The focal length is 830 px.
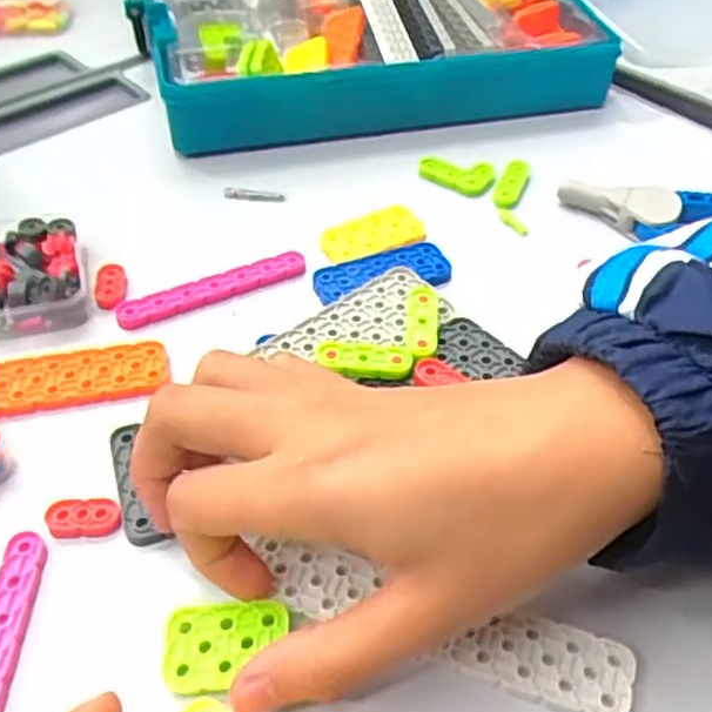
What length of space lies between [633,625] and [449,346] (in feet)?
0.418

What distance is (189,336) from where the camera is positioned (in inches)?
13.72

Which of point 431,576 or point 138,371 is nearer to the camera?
point 431,576

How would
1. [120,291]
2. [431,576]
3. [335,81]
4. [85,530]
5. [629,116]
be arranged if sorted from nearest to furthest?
[431,576] < [85,530] < [120,291] < [335,81] < [629,116]

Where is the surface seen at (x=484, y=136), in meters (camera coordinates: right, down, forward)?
(0.073, -0.125, 0.471)

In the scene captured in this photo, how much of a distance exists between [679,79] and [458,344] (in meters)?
0.275

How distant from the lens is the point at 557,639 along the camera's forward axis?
0.842 ft

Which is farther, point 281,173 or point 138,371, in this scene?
point 281,173

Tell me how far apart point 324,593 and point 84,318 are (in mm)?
169

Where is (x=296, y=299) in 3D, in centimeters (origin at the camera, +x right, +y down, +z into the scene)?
(-2.6, -2.5, 37.1)

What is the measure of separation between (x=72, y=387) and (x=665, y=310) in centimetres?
22.0

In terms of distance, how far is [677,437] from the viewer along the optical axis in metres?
0.215

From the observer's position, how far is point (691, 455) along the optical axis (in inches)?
8.51

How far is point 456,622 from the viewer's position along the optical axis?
0.220 m

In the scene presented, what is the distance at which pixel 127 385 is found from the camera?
0.327m

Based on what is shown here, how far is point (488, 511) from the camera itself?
0.705 ft

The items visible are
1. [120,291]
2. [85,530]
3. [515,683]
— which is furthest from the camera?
[120,291]

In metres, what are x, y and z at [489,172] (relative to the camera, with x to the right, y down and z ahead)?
(0.070, -0.097, 0.436)

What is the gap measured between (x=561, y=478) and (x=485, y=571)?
0.031 m

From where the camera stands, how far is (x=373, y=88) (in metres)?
0.450

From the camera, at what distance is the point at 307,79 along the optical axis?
43.6cm

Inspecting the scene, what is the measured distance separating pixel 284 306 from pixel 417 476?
0.167m

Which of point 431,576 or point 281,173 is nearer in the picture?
point 431,576
